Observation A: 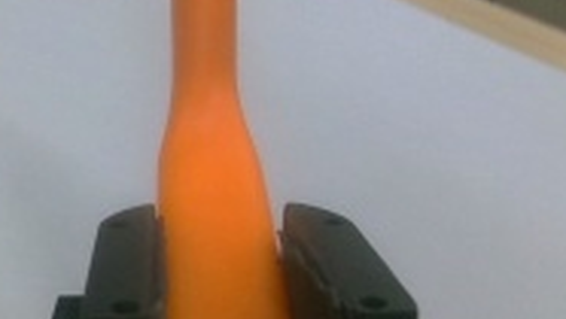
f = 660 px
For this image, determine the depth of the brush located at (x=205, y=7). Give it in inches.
About 4.9 inches.
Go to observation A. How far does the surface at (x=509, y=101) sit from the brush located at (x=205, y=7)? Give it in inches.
Best guess: 9.2 inches.
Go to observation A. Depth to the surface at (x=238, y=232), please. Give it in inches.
Estimated at 3.8 inches.
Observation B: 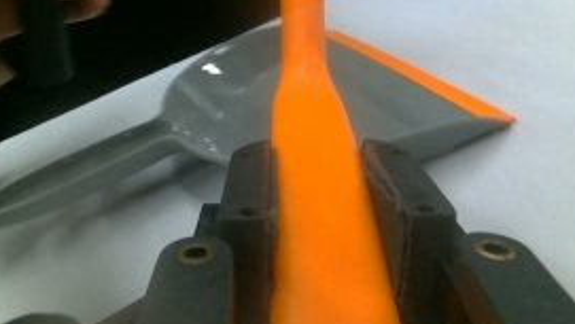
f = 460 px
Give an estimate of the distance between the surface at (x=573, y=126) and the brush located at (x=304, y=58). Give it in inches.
approx 6.1 inches
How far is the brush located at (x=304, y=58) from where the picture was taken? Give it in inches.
It's 4.7 inches away.
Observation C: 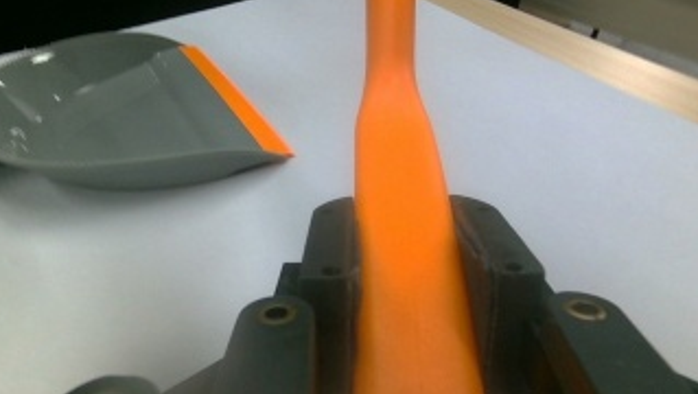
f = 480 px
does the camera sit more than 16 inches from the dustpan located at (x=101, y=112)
No
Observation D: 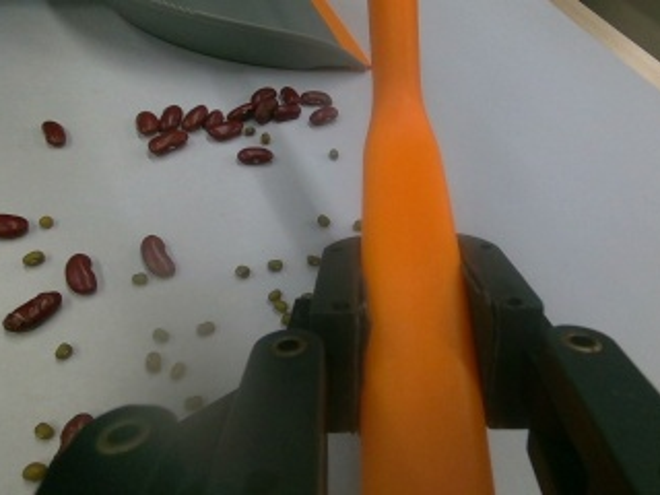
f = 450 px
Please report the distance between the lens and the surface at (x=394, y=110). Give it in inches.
Around 4.0 inches.
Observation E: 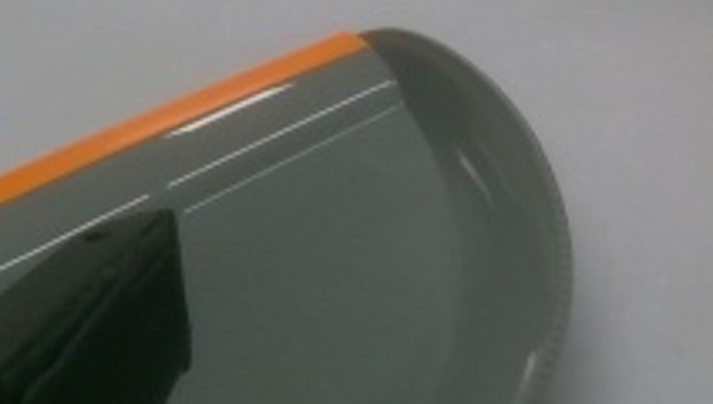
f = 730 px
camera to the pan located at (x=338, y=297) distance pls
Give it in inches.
7.1 inches from the camera.
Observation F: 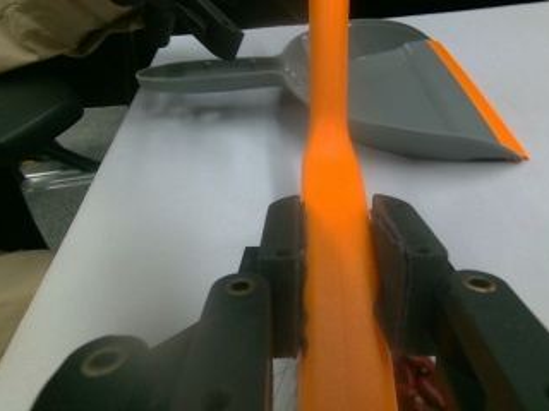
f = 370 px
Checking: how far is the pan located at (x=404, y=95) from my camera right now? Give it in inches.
About 11.1 inches from the camera.
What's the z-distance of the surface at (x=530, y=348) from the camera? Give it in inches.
About 2.0 inches from the camera.
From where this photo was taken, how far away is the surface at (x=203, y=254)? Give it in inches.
7.9 inches or so.
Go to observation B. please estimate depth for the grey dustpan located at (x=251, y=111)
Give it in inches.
11.5 inches.
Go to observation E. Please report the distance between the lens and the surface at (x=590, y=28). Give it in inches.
9.6 inches.
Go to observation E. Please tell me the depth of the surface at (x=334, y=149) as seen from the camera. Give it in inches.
Depth: 8.2 inches.
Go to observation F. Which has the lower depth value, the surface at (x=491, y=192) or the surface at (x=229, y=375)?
The surface at (x=229, y=375) is closer to the camera.
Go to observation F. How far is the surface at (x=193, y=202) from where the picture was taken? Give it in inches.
I'd say 9.0 inches.
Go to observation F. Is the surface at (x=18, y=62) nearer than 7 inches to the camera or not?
No
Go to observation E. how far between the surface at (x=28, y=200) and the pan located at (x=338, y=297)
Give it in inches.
Approximately 3.4 inches.
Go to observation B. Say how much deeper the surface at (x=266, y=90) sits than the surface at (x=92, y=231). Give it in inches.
by 2.6 inches
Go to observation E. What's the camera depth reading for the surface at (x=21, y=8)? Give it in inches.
Depth: 10.5 inches.
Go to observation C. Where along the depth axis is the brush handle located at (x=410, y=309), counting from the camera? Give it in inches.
Depth: 3.1 inches.
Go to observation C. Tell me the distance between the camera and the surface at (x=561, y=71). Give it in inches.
I'd estimate 13.4 inches.
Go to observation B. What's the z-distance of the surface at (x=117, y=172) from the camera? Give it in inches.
I'd estimate 9.1 inches.
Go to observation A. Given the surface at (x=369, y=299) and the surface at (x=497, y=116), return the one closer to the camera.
Going with the surface at (x=369, y=299).
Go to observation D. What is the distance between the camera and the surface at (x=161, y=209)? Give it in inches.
I'd estimate 7.0 inches.
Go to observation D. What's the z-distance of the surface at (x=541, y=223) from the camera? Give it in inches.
8.1 inches.
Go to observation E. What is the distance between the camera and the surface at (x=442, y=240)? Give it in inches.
I'd estimate 7.4 inches.
